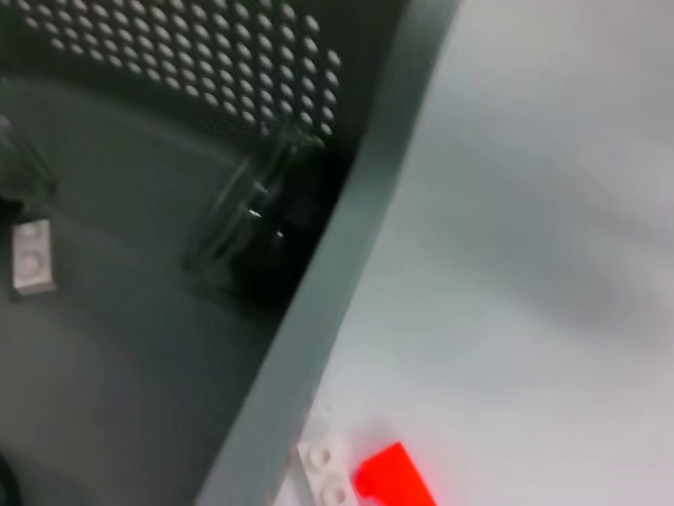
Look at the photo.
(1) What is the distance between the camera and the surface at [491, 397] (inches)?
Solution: It's about 11.1 inches away.
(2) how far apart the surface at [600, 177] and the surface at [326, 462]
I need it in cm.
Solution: They're about 20.1 centimeters apart.
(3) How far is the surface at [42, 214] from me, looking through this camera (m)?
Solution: Depth: 0.307 meters.
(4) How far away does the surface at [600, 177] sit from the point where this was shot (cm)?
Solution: It's about 33.2 centimeters away.
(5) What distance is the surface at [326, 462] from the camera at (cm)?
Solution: 25.7 centimeters or so.
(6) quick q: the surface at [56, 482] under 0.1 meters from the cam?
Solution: Nope
